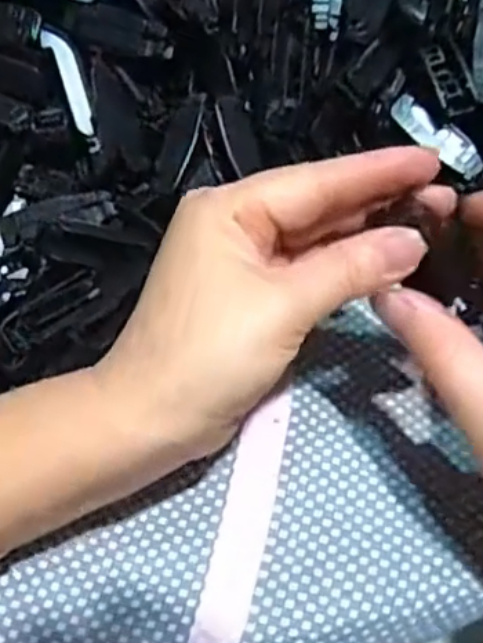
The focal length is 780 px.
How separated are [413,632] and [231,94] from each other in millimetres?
233

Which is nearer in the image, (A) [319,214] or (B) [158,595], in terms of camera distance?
(A) [319,214]

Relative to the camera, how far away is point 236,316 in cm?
23.2

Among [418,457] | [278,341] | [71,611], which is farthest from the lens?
[418,457]

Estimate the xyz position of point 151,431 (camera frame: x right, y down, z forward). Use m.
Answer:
(-0.027, 0.033, 0.231)

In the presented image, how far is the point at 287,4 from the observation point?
1.148ft

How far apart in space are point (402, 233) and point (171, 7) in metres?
0.154

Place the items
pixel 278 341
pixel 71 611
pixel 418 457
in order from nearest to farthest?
pixel 278 341, pixel 71 611, pixel 418 457

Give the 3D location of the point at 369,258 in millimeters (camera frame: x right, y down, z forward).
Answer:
(40, -19, 248)

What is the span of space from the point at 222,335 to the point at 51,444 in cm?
6.5

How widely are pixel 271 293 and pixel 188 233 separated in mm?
33

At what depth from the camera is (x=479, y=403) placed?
9.61 inches

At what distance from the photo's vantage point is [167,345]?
230 millimetres

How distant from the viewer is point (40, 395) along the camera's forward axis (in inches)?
9.88

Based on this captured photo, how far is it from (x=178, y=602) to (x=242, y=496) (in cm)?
4.9

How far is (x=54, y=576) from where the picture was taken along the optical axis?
29.6 centimetres

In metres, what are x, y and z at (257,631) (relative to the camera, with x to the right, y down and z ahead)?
(0.006, 0.114, 0.287)

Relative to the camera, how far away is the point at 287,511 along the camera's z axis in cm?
31.3

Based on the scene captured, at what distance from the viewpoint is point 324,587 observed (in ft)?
0.972

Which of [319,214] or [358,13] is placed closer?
[319,214]

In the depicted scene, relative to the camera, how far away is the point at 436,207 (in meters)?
0.265

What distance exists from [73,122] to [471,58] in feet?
0.577

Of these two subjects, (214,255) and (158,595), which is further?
(158,595)
